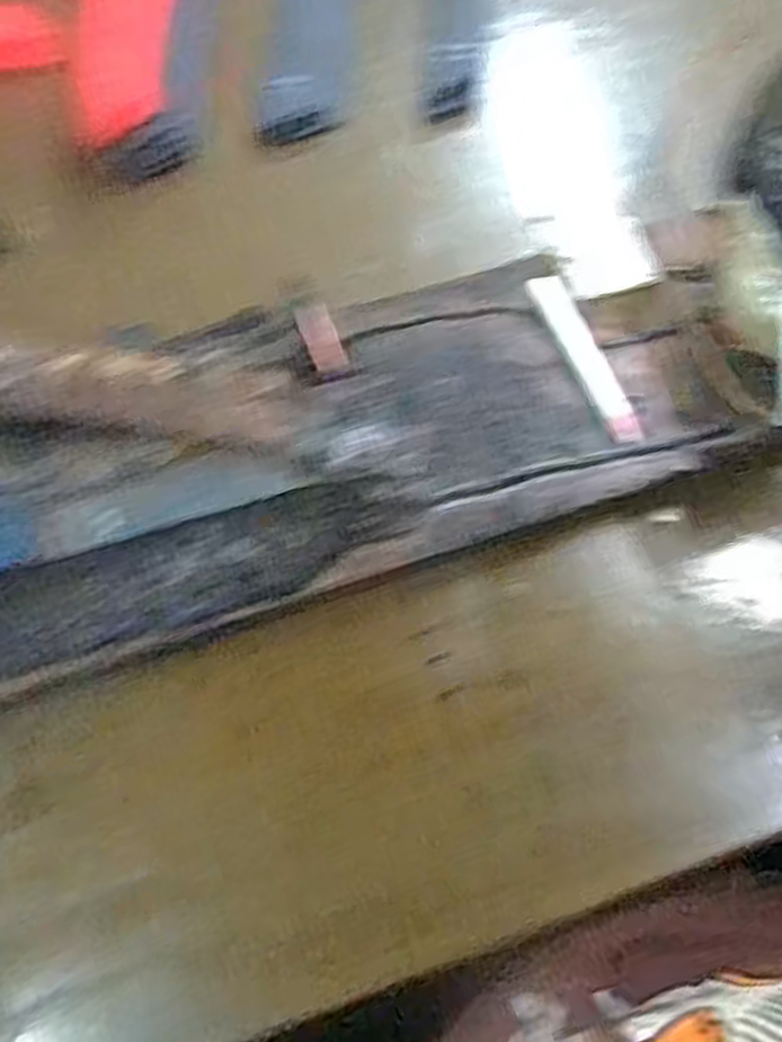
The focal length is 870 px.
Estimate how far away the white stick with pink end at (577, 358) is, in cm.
46.1
